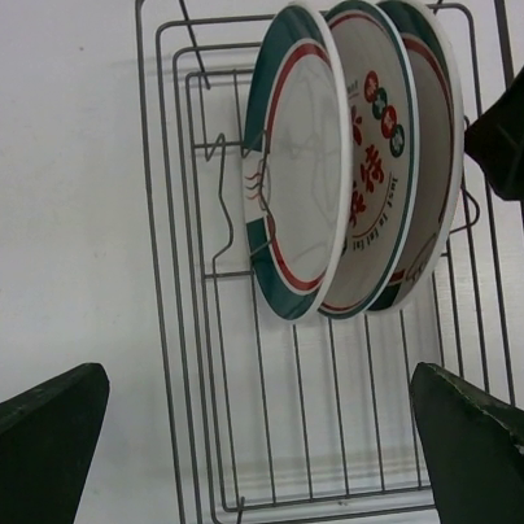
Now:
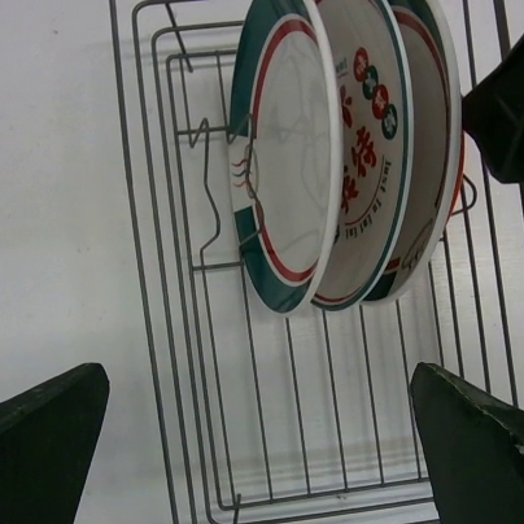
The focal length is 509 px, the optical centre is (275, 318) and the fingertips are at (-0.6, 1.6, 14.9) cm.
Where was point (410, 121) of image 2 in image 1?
[416, 140]
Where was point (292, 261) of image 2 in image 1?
[301, 271]
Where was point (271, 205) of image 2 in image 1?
[282, 217]
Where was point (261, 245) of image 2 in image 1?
[271, 255]
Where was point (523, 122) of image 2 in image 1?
[522, 146]
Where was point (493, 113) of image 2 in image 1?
[496, 139]
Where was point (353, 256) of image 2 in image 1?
[359, 267]
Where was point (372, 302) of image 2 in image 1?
[377, 313]
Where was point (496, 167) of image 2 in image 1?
[498, 186]
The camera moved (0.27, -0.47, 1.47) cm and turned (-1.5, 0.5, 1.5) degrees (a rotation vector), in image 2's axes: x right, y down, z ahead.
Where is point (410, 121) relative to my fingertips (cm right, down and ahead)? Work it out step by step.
Same point in image 1: (416, 140)
Lens distortion: small
Without the rotation = (416, 140) rotated by (1.5, -0.5, -1.5) degrees = (408, 122)
Disparity in x = 408 - 410 = -2 px, too small to triangulate
Depth ≈ 23.0 cm
Right of the camera = (x - centre x) · depth / focal length = (410 - 275) · 23.0 / 509 = 6.1 cm
Down from the camera = (y - centre y) · depth / focal length = (121 - 318) · 23.0 / 509 = -8.9 cm
From the fingertips = (right, down, depth) - fingertips = (6.1, -8.9, 23.0) - (-0.6, 1.6, 14.9) = (6.7, -10.5, 8.1) cm
Between the fingers? no
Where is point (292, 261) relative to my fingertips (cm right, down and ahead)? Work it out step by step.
Same point in image 1: (301, 271)
Lens distortion: small
Without the rotation = (301, 271) rotated by (1.5, -0.5, -1.5) degrees = (295, 257)
Disparity in y = 257 - 261 = -4 px, too small to triangulate
Depth ≈ 32.2 cm
Right of the camera = (x - centre x) · depth / focal length = (292 - 275) · 32.2 / 509 = 1.1 cm
Down from the camera = (y - centre y) · depth / focal length = (261 - 318) · 32.2 / 509 = -3.6 cm
From the fingertips = (right, down, depth) - fingertips = (1.1, -3.6, 32.2) - (-0.6, 1.6, 14.9) = (1.7, -5.2, 17.3) cm
Between the fingers? no
